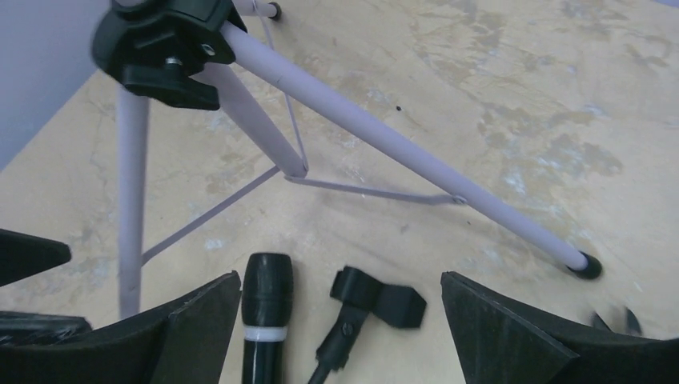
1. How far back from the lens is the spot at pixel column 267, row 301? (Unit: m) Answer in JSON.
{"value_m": 0.282}
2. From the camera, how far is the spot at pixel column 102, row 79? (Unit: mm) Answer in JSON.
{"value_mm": 469}
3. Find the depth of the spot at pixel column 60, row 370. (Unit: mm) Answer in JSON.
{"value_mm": 53}
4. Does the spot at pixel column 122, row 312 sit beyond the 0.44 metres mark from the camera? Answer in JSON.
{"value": false}
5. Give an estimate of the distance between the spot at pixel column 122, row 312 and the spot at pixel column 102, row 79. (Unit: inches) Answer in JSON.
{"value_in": 14.6}
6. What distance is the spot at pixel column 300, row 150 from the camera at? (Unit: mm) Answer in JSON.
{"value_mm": 369}
